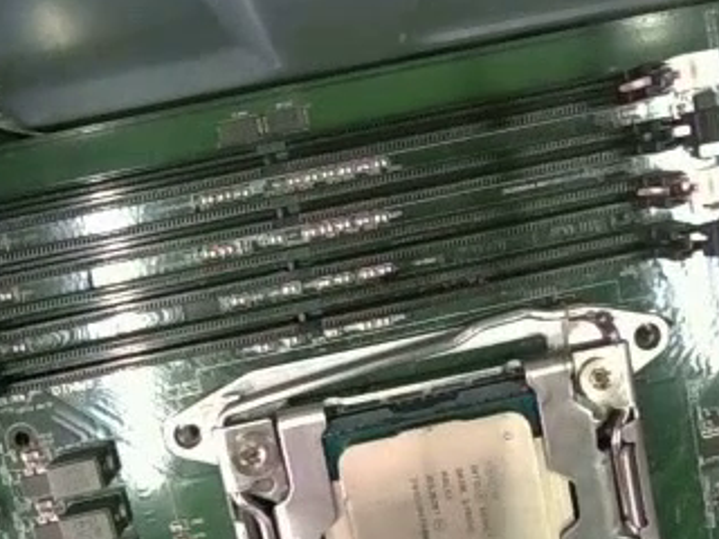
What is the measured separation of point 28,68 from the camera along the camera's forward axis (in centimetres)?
13.2

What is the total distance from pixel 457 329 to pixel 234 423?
4.8 centimetres

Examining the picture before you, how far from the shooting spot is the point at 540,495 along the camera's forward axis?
176mm

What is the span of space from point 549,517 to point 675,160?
0.075 meters

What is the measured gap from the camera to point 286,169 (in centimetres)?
17.5

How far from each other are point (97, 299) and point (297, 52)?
64mm

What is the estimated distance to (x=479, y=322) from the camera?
0.586 feet

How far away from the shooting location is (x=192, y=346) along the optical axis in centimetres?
17.9

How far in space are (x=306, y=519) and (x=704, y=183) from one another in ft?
0.329

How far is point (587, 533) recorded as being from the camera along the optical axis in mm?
178

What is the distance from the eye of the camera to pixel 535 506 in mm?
176

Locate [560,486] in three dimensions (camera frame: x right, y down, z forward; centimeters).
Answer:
(4.1, 4.4, 17.7)

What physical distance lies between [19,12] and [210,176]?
0.075m

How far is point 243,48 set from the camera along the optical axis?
0.142m

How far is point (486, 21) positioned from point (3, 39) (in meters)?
0.082

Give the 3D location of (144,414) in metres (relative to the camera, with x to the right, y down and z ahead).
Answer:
(-0.043, 0.029, 0.181)

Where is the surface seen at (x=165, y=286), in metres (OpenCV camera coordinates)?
(-0.038, 0.003, 0.177)

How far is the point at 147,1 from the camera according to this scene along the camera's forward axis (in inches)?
4.11
